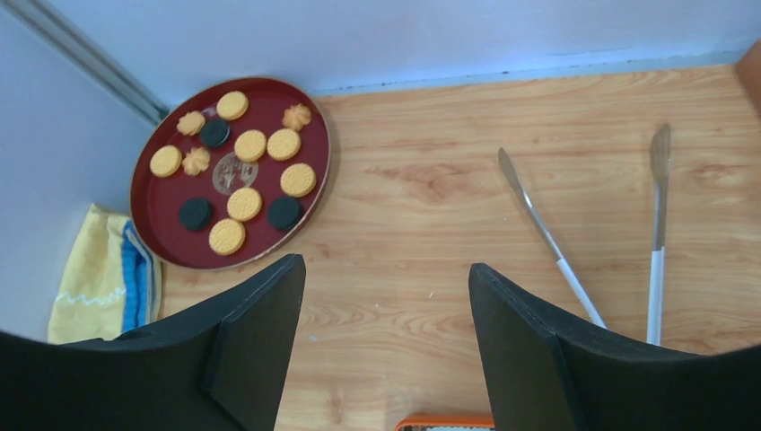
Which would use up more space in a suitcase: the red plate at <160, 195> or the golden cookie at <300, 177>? The red plate
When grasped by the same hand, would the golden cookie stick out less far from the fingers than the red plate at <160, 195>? Yes
